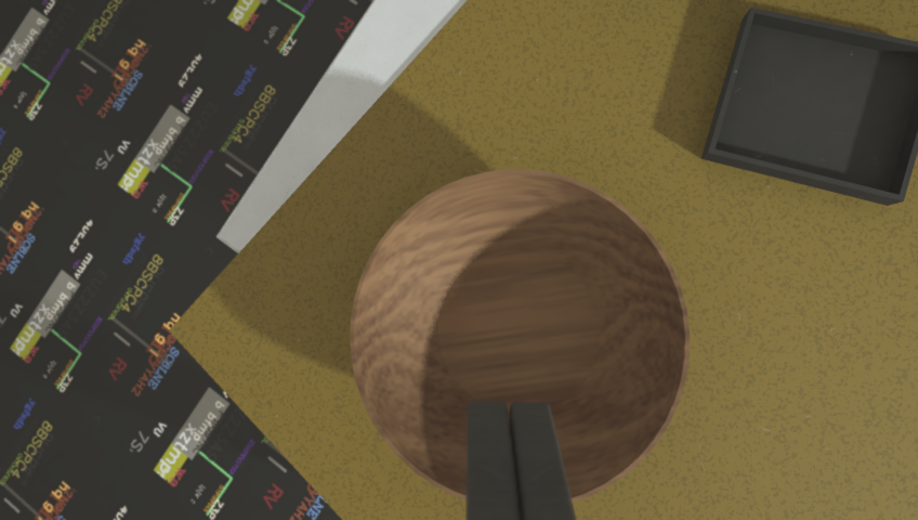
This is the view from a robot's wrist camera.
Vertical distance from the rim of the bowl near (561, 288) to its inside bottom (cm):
4 cm
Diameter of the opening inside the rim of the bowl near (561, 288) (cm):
12 cm
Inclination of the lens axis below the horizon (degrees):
81 degrees
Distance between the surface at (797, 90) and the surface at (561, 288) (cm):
13 cm
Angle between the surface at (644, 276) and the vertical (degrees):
30 degrees
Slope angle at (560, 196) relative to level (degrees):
64 degrees
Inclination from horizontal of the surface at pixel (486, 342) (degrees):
0 degrees
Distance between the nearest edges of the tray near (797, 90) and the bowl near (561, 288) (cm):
5 cm
